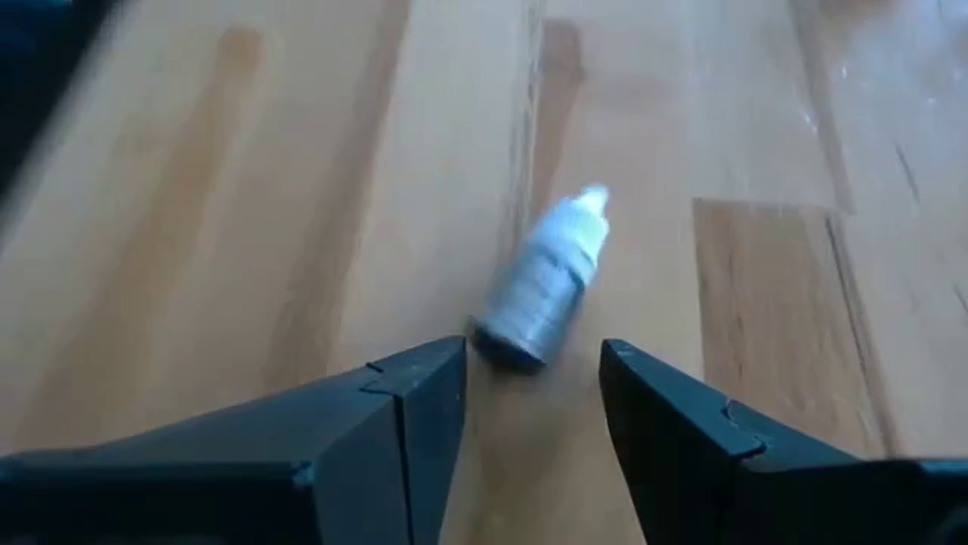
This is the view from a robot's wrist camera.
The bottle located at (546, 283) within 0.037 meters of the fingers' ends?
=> yep
